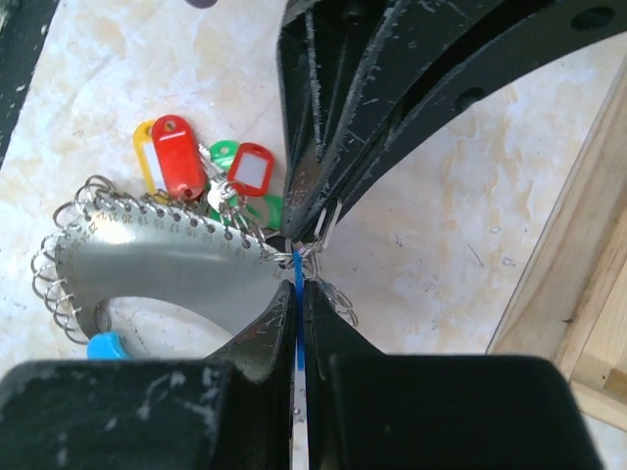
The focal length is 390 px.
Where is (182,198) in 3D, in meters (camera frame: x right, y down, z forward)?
(-0.073, -0.022, 0.214)

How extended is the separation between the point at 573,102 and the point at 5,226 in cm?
36.0

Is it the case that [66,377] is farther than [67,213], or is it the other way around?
[67,213]

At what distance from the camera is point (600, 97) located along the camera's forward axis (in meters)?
0.259

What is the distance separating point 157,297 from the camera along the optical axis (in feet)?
0.750

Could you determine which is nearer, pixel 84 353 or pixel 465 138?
pixel 84 353

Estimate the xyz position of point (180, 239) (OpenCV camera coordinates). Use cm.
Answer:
(-7.1, 0.1, 20.7)

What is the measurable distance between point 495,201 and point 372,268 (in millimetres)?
94

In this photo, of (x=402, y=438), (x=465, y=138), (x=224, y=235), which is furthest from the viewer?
(x=465, y=138)

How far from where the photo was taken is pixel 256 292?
0.696ft

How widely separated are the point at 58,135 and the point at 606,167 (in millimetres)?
323

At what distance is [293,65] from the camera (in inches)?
5.68

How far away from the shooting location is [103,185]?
216mm

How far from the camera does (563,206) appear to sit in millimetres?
254

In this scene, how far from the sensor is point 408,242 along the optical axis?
0.812 ft

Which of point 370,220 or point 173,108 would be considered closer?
point 173,108

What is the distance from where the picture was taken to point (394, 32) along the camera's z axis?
0.284 ft

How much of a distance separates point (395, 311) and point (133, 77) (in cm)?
21.1

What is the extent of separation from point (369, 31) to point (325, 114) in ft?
0.093

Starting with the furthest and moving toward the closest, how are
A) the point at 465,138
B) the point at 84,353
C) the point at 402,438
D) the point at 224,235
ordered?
the point at 465,138 → the point at 84,353 → the point at 224,235 → the point at 402,438

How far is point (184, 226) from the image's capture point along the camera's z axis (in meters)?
0.201

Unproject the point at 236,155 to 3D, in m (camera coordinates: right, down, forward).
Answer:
(-0.042, -0.045, 0.210)

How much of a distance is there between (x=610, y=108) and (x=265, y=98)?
0.227 meters
